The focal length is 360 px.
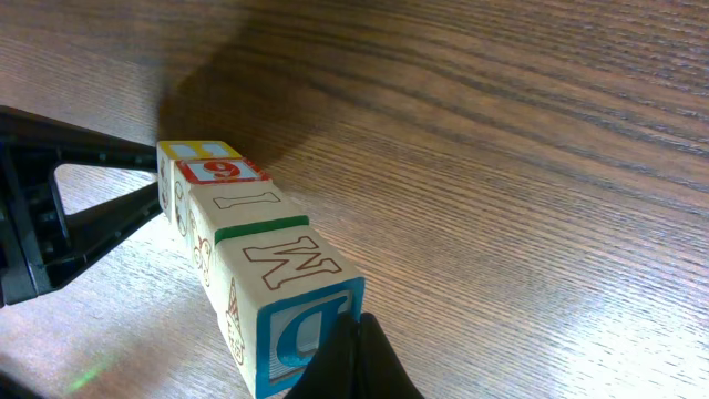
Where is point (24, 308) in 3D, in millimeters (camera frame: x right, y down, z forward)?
(-261, 88, 285)

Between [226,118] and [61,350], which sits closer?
[226,118]

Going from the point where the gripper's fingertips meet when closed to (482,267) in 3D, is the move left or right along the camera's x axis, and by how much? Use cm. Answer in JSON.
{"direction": "right", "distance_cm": 5.6}

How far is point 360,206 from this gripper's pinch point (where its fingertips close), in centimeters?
7.7

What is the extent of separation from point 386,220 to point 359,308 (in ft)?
0.242

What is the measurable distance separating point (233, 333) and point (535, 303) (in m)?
0.122

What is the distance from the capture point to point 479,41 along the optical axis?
133 millimetres

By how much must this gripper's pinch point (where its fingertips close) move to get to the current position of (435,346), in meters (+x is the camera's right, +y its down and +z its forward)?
(0.040, 0.036, 0.076)

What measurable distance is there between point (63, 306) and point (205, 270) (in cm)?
23.9

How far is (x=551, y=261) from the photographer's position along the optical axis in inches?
5.65

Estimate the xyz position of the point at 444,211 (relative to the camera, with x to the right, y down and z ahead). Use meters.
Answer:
(0.040, 0.005, 0.153)

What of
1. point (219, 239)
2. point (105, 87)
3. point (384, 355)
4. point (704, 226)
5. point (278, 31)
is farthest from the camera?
point (105, 87)

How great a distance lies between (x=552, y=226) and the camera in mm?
140

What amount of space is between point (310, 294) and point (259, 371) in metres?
0.023

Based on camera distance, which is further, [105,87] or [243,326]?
[105,87]

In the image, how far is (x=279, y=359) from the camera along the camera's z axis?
0.086m

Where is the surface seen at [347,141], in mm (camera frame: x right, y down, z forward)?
(-2, -25, 160)

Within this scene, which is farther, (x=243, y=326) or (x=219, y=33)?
(x=219, y=33)

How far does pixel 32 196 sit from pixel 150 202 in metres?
0.046

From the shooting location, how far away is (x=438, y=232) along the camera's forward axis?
156mm

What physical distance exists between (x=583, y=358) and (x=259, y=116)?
17.7 centimetres

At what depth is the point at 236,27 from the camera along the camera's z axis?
16.4cm

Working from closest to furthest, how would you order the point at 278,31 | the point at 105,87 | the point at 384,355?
the point at 384,355, the point at 278,31, the point at 105,87

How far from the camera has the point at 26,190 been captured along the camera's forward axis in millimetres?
126

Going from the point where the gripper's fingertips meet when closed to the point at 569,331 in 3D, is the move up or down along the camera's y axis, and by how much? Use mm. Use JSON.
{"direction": "down", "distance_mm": 21}

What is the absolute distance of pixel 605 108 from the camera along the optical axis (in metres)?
0.125

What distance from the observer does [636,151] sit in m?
0.125
